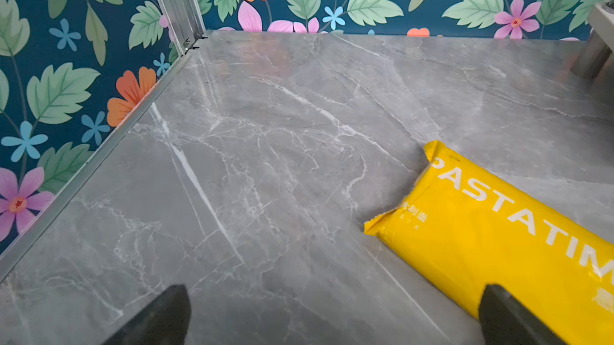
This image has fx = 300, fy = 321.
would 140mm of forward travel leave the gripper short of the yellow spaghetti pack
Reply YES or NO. NO
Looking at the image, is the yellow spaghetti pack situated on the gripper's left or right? Easy: right.
